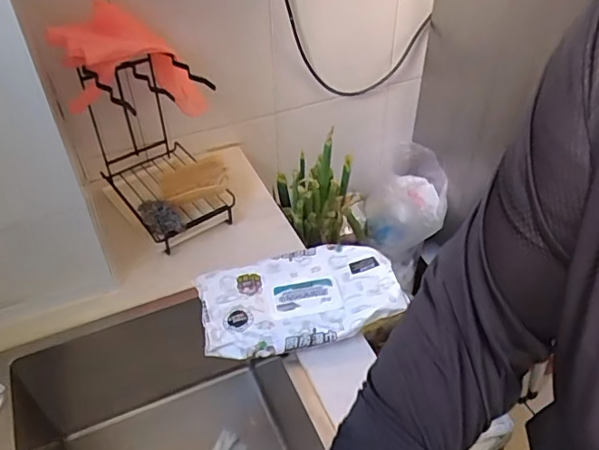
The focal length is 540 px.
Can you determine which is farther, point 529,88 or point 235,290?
point 529,88

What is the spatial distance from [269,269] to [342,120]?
471 millimetres

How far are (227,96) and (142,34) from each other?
212 mm

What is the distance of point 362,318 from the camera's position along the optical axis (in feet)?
2.243

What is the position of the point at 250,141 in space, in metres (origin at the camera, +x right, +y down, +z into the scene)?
(-0.093, -0.160, 1.034)

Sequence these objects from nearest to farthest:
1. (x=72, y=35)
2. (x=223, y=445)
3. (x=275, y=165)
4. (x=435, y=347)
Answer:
(x=435, y=347)
(x=72, y=35)
(x=223, y=445)
(x=275, y=165)

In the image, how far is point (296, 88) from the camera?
3.258 ft

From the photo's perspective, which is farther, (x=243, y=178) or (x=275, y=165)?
(x=275, y=165)

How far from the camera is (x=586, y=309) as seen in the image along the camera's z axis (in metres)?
0.258

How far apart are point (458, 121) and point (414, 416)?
745 millimetres

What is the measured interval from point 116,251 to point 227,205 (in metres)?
0.245

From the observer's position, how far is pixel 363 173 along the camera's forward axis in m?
1.178

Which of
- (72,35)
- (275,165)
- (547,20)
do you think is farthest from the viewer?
(275,165)

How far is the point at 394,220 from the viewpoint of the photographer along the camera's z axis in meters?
1.129

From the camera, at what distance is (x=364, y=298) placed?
0.702 metres

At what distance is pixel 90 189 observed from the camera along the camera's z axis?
905 millimetres

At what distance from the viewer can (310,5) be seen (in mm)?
920

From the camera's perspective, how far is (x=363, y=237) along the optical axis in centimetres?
116.5

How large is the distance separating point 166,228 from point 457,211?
57.5cm

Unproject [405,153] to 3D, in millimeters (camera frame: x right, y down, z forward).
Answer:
(230, -154, 1173)

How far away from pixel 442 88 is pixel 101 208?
651mm

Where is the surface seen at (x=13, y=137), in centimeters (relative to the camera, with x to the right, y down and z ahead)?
(-34.8, -10.6, 65.9)

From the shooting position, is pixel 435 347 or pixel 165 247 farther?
pixel 165 247
